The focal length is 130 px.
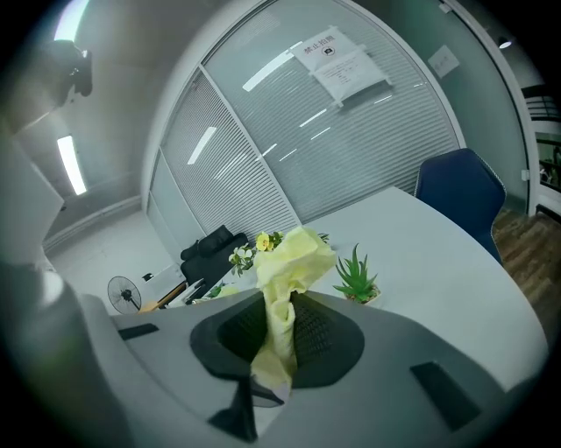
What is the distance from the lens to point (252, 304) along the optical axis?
0.078 m

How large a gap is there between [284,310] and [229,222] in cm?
119.6

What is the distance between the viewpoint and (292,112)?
0.633 metres

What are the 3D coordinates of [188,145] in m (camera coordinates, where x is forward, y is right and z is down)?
(1.058, -0.893, -0.765)

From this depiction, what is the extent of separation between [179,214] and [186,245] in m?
0.549

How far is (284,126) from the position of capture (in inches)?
27.06

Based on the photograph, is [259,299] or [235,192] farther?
[235,192]

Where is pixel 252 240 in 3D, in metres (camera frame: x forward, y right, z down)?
(1.155, -0.231, 0.157)

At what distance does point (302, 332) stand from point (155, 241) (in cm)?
378.7

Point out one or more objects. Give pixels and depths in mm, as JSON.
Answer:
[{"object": "small plant", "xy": [354, 278], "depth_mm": 155}, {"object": "cloth", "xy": [285, 271], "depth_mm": 99}]

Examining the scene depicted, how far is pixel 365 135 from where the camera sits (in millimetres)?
538

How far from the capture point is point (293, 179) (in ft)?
2.633

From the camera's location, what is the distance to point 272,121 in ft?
2.293

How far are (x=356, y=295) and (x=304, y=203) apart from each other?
2.321 ft

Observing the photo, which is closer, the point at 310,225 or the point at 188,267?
the point at 310,225

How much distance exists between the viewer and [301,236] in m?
0.104

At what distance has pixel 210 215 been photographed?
1282mm

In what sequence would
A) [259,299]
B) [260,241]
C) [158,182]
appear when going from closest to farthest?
[259,299]
[260,241]
[158,182]
